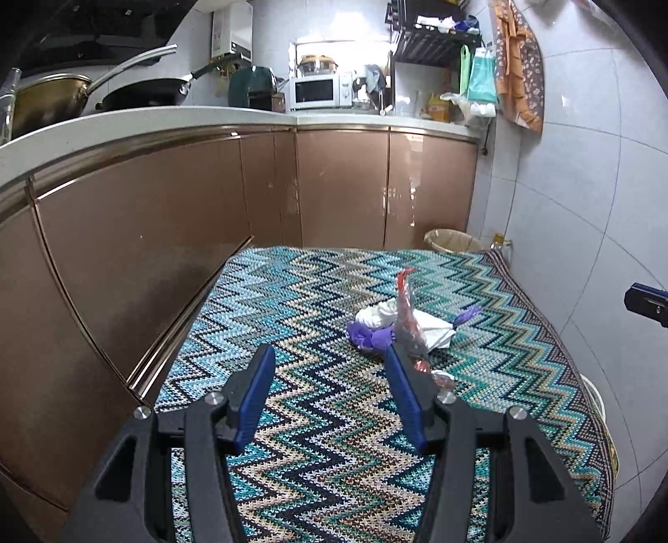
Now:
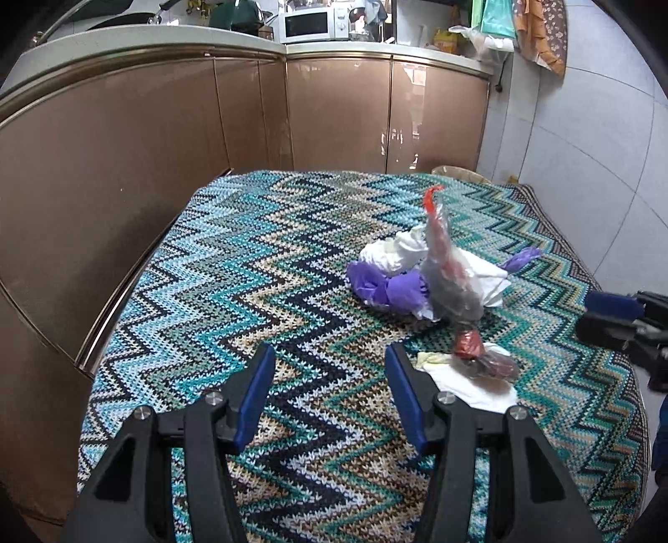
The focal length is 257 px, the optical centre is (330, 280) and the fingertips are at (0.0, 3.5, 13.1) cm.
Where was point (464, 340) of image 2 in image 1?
[416, 366]
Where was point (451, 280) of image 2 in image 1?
[408, 332]
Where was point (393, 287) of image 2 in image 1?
[375, 337]
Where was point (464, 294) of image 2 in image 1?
[413, 339]
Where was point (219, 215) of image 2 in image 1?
[252, 282]
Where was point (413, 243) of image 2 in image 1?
[388, 310]
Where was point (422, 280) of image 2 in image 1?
[393, 332]
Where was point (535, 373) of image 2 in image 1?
[477, 391]
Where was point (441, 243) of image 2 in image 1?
[405, 309]
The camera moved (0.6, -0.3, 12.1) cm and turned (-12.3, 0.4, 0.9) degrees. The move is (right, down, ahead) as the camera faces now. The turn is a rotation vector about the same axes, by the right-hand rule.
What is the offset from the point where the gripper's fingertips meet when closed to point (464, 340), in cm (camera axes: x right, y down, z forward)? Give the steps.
Match in image 1: (416, 366)
Lens distortion: too large to triangulate
Estimated depth ≈ 14.1 cm
Right of the camera ≈ 8.4 cm
Down from the camera ≈ 3.7 cm
From the fingertips = (right, down, depth) − fingertips = (8.4, 3.7, 14.1) − (0.0, 3.5, 13.1) = (8.4, 0.2, 1.0) cm
Between the fingers? no
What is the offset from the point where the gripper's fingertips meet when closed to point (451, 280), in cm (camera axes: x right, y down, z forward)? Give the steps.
Match in image 1: (408, 332)
Lens distortion: too large to triangulate
Estimated depth ≈ 16.0 cm
Right of the camera ≈ 8.2 cm
Down from the camera ≈ 0.0 cm
From the fingertips = (right, down, depth) − fingertips = (8.2, 0.0, 16.0) − (0.0, 3.5, 13.1) = (8.2, -3.5, 2.9) cm
Between the fingers? no
